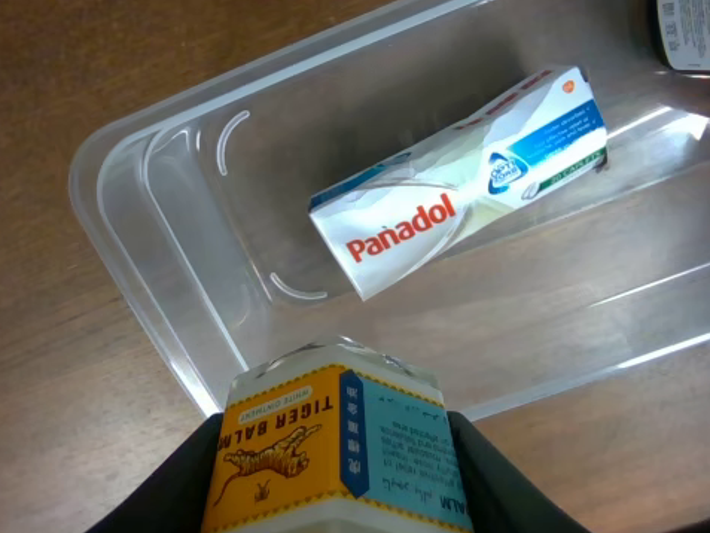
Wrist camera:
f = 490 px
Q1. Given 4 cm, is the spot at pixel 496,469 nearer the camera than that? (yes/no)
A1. No.

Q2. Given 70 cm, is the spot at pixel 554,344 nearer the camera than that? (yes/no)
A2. Yes.

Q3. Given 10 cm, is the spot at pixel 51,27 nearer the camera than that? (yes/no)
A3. No.

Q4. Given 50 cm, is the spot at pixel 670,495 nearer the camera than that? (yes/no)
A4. Yes.

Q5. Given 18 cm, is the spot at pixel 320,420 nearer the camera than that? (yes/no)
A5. Yes.

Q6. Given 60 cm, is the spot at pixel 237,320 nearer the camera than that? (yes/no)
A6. Yes.

